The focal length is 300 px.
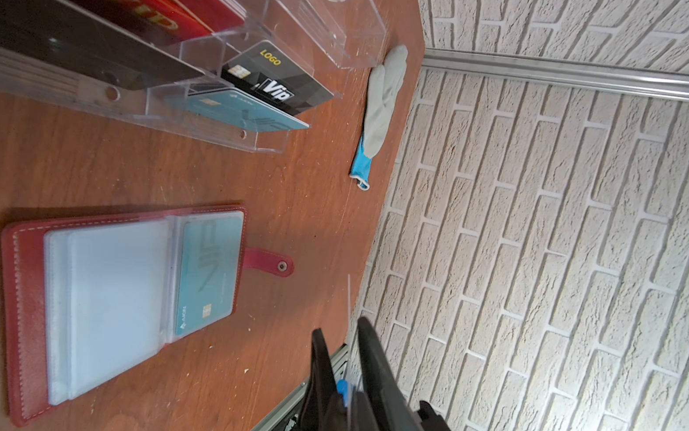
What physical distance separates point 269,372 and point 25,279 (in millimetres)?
324

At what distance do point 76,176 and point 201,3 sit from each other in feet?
0.347

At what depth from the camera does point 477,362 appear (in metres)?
0.683

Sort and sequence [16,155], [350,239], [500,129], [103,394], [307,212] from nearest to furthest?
[16,155]
[103,394]
[307,212]
[350,239]
[500,129]

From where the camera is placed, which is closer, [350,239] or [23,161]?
[23,161]

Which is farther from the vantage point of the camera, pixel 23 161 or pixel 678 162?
pixel 678 162

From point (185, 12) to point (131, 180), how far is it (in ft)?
0.329

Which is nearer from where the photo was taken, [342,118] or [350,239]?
[342,118]

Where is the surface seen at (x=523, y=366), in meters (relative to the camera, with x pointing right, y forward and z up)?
(0.414, 0.648, -0.325)

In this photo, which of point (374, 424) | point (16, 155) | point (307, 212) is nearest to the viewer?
point (374, 424)

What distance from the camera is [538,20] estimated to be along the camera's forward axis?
575 mm

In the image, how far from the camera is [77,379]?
16.8 cm

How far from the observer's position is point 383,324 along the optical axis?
772 millimetres

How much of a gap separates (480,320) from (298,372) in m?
0.452

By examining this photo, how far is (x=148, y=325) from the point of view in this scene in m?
0.205

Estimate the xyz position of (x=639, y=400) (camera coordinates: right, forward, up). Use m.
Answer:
(0.609, 0.569, -0.356)

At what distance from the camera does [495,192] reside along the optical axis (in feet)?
2.306

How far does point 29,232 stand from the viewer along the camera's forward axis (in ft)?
0.461

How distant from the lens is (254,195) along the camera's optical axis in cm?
29.0

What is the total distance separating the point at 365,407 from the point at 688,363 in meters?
0.849

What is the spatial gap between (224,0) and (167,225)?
0.442 ft

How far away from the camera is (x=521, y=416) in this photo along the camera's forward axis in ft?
2.105

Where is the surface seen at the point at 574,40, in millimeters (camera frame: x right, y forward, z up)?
(453, 593, 319)
